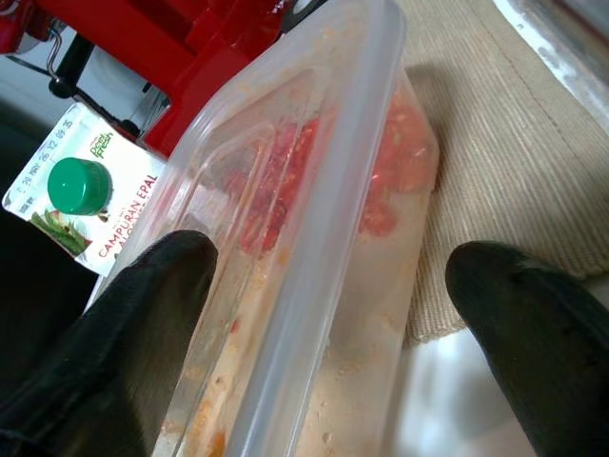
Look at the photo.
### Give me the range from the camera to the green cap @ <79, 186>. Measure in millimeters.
202mm.

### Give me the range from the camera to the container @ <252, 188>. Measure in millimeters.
136mm.

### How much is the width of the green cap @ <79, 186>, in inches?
1.3in.

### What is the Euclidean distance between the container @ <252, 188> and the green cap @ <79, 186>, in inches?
4.7in.

